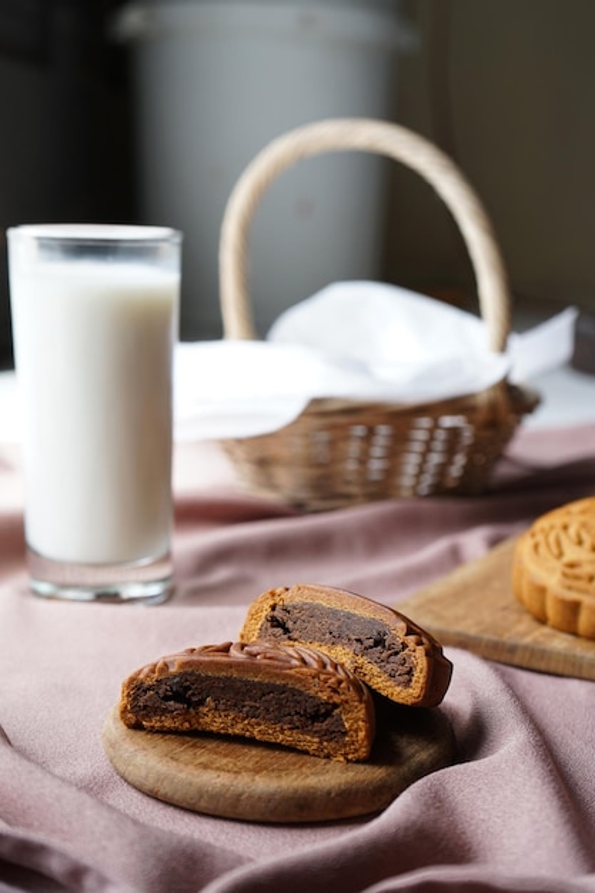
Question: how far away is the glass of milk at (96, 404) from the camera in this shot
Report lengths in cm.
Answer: It's 72cm away.

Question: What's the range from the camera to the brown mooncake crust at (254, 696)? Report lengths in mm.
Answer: Maybe 583mm.

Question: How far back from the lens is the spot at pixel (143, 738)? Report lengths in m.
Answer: 0.59m.

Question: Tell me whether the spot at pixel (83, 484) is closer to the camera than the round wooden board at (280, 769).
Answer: no

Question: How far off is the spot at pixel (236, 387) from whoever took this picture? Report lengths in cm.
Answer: It's roughly 86cm from the lens.

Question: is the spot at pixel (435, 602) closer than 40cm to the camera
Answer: no

